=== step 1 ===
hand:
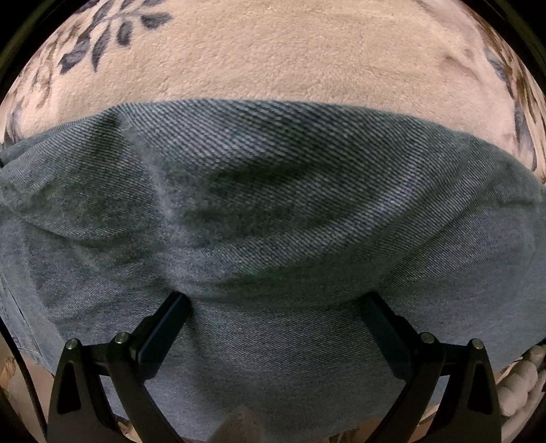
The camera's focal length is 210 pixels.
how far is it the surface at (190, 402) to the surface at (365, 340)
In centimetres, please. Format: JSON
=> {"result_cm": 13.0}
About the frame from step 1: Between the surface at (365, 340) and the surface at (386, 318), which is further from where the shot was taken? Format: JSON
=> {"result": "surface at (365, 340)"}
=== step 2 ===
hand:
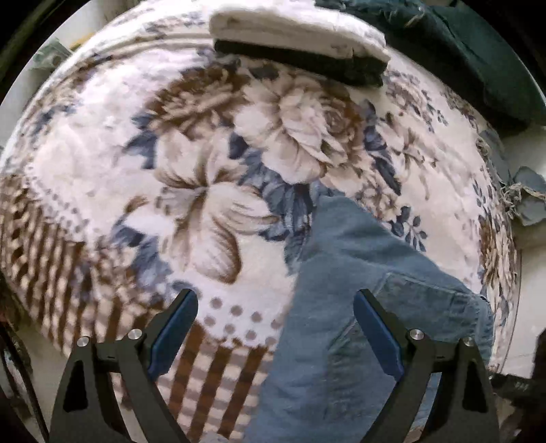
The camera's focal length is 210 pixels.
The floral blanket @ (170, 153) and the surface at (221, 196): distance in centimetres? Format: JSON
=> {"result_cm": 8.0}
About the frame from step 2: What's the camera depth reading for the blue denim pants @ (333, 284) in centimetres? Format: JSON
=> {"result_cm": 19.3}
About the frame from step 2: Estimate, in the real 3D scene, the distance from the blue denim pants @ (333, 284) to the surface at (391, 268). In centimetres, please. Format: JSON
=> {"result_cm": 7.3}
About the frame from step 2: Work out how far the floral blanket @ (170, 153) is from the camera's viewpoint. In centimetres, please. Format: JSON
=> {"result_cm": 19.9}
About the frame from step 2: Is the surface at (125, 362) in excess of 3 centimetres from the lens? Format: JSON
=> {"result": true}
